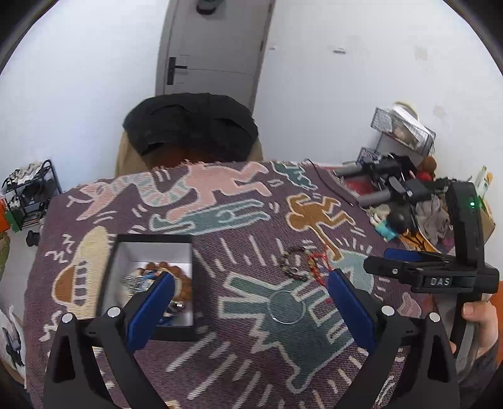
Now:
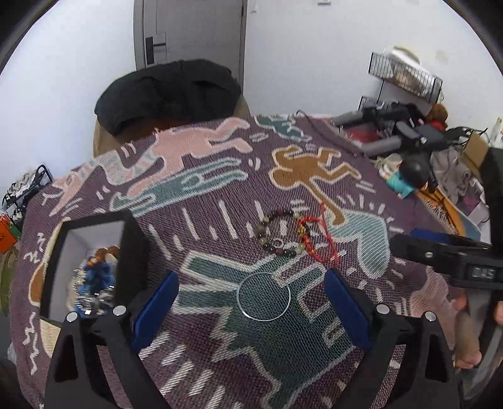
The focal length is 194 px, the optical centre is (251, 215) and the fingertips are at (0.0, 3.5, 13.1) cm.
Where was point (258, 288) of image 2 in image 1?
[282, 301]
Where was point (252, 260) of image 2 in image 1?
[277, 282]
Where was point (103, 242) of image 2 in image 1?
[151, 257]
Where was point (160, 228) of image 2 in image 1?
[203, 252]
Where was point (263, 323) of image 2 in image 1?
[286, 325]
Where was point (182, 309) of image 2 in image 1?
[227, 314]
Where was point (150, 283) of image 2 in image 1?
[198, 295]
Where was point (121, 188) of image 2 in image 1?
[159, 211]
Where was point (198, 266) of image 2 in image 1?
[238, 284]
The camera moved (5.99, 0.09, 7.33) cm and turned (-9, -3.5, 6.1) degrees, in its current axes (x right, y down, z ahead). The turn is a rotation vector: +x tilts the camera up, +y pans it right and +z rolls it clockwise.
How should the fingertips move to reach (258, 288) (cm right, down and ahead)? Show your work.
In image 1: (282, 301)
Lens distortion: too large to triangulate
Estimated depth ≈ 17.8 cm
Right of the camera ≈ 0.6 cm
Down from the camera ≈ 7.1 cm
Offset = (right, down, depth) - fingertips = (0.6, 7.1, 17.8) - (0.0, 3.5, 13.1) = (0.6, 3.6, 4.7) cm
Between the fingers? no
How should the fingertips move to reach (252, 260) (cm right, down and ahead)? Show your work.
In image 1: (277, 282)
Lens distortion: small
Corrected for the turn = (277, 282) rotated by (9, 3.5, -6.1) degrees = (293, 246)
Shift in x = 293 - 252 = 41 px
Pixels from centre = 293 - 251 = 42 px
Depth = (focal length * move right - pixels from centre * move ahead) / shift = (194 * 5.99 - 42 * 7.33) / 41 = (1162.06 - 307.86) / 41 = 854.2 / 41 = 20.8 cm
Right of the camera = (x - centre x) * depth / focal length = (252 - 251) * 20.8 / 194 = 0.1 cm
Down from the camera = (y - centre y) * depth / focal length = (260 - 215) * 20.8 / 194 = 4.8 cm
Offset = (right, down, depth) - fingertips = (0.1, 4.8, 20.8) - (0.0, 3.5, 13.1) = (0.1, 1.3, 7.7) cm
Between the fingers? no
